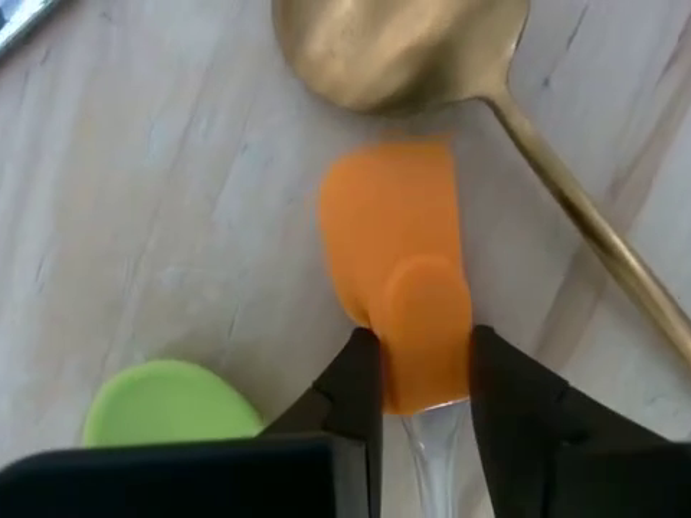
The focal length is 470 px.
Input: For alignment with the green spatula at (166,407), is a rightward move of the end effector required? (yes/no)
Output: No
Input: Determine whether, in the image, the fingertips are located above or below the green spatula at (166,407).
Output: Above
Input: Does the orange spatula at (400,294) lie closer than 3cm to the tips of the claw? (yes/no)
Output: Yes
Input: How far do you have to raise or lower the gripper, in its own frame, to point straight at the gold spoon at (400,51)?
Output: Up: 2.5in
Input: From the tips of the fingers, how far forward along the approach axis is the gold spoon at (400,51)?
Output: Approx. 0.3in
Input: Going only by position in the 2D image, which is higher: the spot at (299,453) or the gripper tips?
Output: The gripper tips
